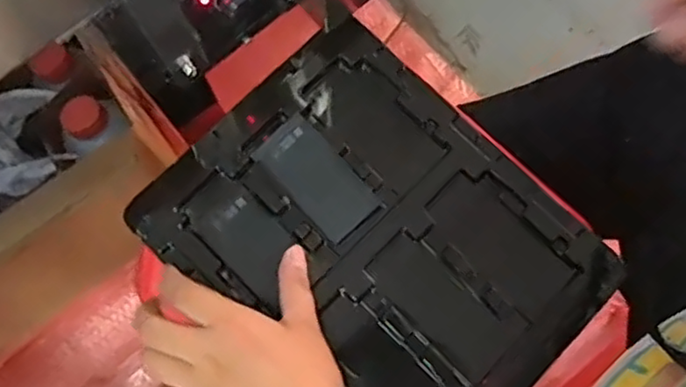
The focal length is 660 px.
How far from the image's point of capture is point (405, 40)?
109.1 centimetres

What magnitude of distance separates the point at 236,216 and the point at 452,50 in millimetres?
765

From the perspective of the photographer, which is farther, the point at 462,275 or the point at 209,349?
the point at 462,275

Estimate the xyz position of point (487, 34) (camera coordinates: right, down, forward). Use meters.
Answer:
(0.256, -0.280, 1.155)

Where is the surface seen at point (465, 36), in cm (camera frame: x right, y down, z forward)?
(21.1, -27.0, 112.5)

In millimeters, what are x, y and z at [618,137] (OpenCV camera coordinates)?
(284, -58, 671)

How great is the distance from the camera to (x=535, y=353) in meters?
0.43

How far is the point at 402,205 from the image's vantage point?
0.45 metres

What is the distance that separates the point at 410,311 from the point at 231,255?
126 millimetres

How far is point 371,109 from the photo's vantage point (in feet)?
1.54

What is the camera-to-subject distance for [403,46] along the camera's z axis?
1.09m

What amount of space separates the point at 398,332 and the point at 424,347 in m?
0.02

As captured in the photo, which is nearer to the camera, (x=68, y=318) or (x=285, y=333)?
(x=285, y=333)

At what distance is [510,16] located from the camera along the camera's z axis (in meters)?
1.15

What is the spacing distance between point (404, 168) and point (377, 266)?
0.07m

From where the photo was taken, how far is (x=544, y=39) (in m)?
1.14

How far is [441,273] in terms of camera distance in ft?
1.46

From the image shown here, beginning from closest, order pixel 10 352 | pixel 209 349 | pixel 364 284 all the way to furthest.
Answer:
pixel 209 349 < pixel 364 284 < pixel 10 352

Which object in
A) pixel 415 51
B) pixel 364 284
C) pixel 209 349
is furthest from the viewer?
pixel 415 51

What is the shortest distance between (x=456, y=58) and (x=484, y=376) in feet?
2.52

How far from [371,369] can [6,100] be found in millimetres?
562

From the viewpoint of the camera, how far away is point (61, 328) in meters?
0.96

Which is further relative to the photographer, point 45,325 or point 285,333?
point 45,325
